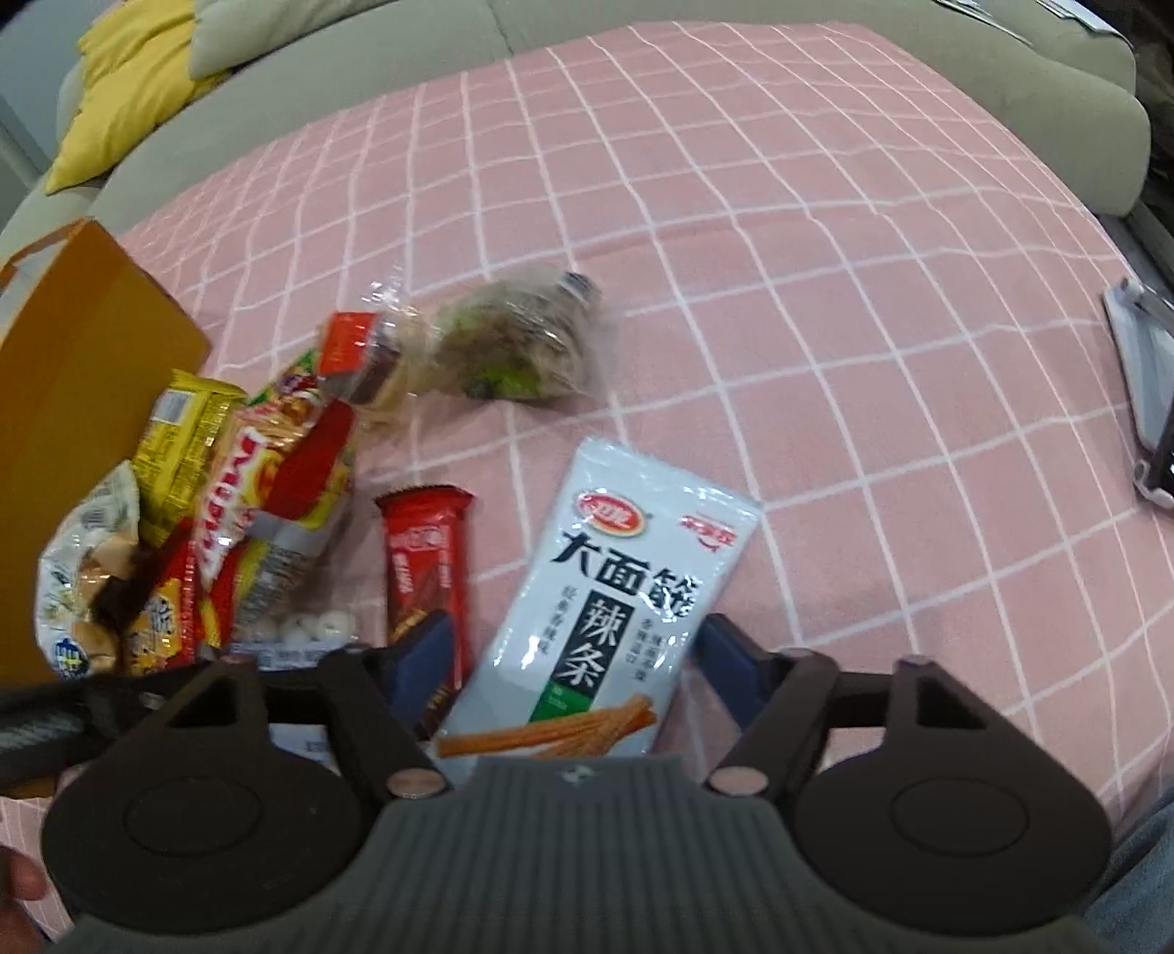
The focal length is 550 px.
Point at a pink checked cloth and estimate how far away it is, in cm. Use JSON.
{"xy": [850, 286], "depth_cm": 19.6}
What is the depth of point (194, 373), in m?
0.240
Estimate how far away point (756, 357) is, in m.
0.190
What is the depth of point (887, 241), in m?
0.203
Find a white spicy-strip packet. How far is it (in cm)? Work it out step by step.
Pixel: (637, 548)
Endpoints: (515, 598), (677, 678)
Size in the image = √((677 − 515)² + (678 − 598)²) = 181 px
Real size ≈ 5.4 cm
Distance = focal length × real size ÷ size in the image = 550 × 5.4 ÷ 181 = 16.4 cm
